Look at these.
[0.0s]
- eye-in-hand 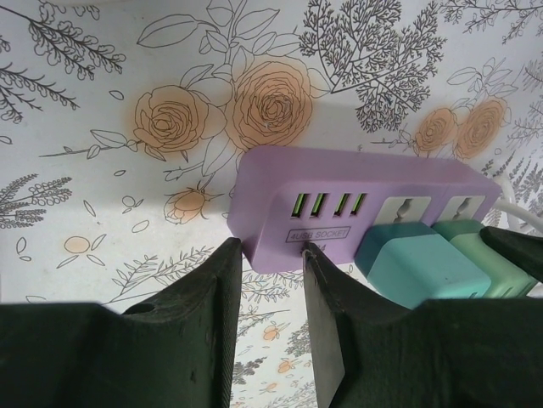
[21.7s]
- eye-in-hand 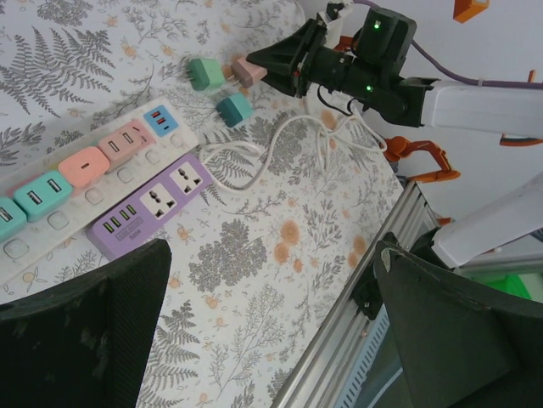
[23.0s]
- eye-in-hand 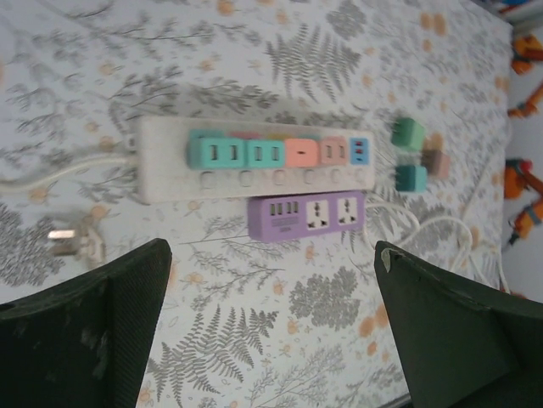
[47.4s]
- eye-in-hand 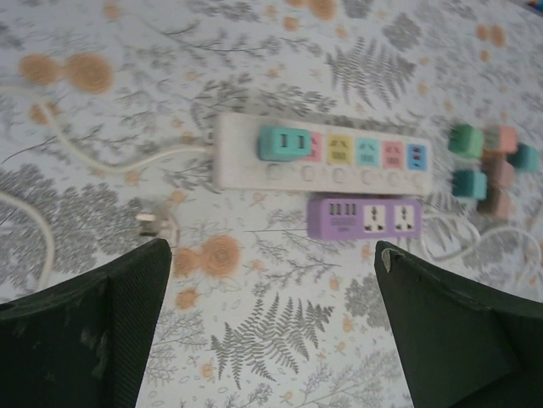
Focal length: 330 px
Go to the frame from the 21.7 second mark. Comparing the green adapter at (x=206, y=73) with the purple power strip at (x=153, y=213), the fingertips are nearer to the purple power strip.
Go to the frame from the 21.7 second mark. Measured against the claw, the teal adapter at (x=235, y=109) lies left.
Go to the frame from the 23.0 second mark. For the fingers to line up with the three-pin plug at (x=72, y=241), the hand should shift 172 millimeters to the left.
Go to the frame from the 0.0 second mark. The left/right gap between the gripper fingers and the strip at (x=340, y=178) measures 28 millimeters to the right.
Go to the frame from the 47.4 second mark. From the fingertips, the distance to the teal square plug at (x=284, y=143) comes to 180 millimeters.
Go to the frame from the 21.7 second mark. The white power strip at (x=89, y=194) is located 273 millimeters from the end effector's fingertips.
